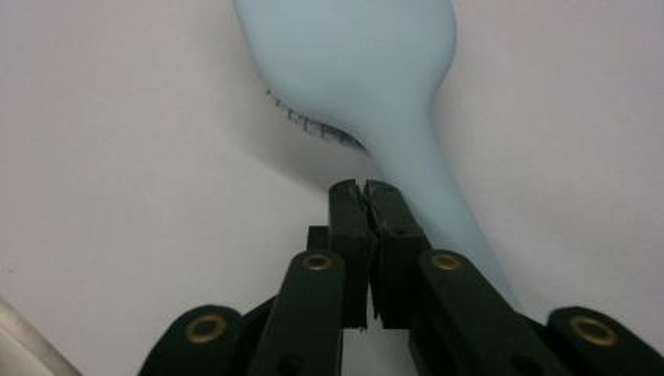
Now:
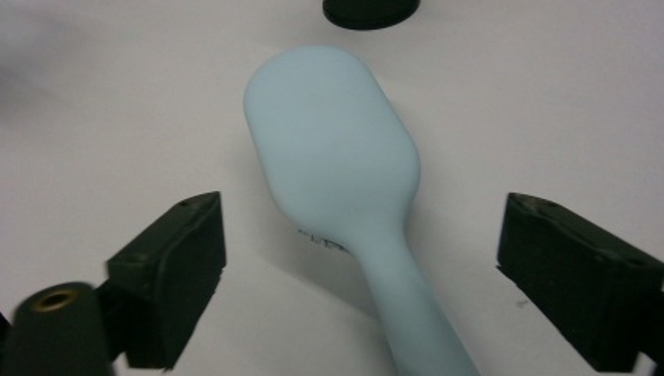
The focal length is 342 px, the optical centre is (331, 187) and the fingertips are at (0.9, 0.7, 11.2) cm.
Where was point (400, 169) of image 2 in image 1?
[433, 43]
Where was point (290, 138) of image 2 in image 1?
out of view
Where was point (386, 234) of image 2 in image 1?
[406, 120]
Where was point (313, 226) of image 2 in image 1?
[311, 107]
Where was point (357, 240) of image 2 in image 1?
[368, 125]
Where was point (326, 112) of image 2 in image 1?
out of view
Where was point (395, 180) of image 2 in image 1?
[425, 55]
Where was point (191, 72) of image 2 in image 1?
out of view
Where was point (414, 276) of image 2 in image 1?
[440, 174]
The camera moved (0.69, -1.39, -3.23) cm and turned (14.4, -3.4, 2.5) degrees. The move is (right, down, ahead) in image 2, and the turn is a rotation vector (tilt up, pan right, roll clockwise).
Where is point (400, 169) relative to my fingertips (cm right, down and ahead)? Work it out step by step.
Match in image 1: (433, 43)
Lens distortion: small
With the camera's turn undone = (433, 43) rotated by (-14.4, 3.4, -2.5) degrees = (443, 130)
Disparity in x = 443 − 400 = 43 px
Pixels from centre = 443 − 331 = 112 px
Depth = (focal length × move right − pixels from centre × move ahead) / disparity = (342 × 0.69 − 112 × (-3.23)) / 43 = (235.98 − (-361.76)) / 43 = 597.74 / 43 = 13.9 cm
Right of the camera = (x − centre x) × depth / focal length = (400 − 331) × 13.9 / 342 = 2.8 cm
Down from the camera = (y − centre y) × depth / focal length = (169 − 187) × 13.9 / 342 = -0.7 cm
From the fingertips = (right, down, depth) − fingertips = (2.8, -0.7, 13.9) − (0.9, 0.7, 11.2) = (1.9, -1.4, 2.7) cm
Between the fingers? no
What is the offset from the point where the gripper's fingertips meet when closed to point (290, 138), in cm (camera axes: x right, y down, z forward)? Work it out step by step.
Match in image 1: out of view, so can't triangulate
Estimated depth ≈ 16.0 cm
Right of the camera = (x − centre x) × depth / focal length = (290 − 331) × 16.0 / 342 = -1.9 cm
Down from the camera = (y − centre y) × depth / focal length = (138 − 187) × 16.0 / 342 = -2.3 cm
From the fingertips = (right, down, depth) − fingertips = (-1.9, -2.3, 16.0) − (0.9, 0.7, 11.2) = (-2.8, -3.0, 4.8) cm
Between the fingers? no
